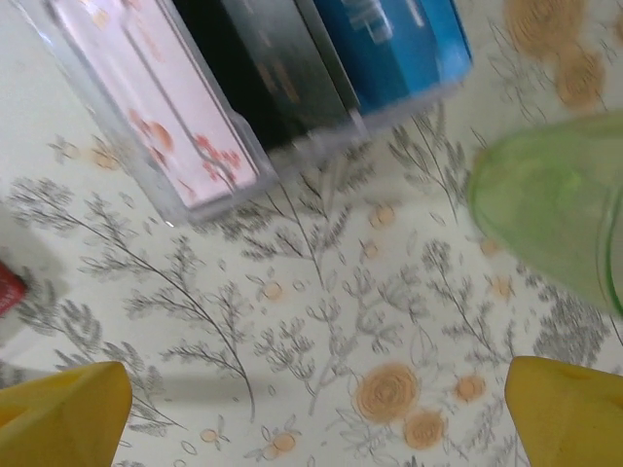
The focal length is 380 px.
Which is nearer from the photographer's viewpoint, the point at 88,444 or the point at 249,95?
the point at 88,444

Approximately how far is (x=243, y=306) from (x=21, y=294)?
97 millimetres

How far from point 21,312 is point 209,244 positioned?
89mm

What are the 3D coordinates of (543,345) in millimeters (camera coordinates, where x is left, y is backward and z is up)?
(-147, -241, -72)

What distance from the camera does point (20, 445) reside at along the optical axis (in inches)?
2.42

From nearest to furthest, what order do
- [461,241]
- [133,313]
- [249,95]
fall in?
1. [249,95]
2. [133,313]
3. [461,241]

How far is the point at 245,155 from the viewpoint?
5.10 inches

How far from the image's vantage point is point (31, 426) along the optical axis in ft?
0.21

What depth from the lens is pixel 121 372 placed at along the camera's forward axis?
0.09m

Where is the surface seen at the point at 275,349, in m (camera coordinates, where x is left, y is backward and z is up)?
(0.020, -0.201, -0.062)

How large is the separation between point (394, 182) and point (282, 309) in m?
0.09

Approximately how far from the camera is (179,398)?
0.20 m

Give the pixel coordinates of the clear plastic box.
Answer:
[336,137]

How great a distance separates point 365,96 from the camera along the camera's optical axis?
0.13m

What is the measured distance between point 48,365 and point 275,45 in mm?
177

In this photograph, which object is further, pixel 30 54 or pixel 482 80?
pixel 482 80

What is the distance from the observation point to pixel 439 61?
0.12m

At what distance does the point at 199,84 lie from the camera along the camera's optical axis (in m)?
0.12
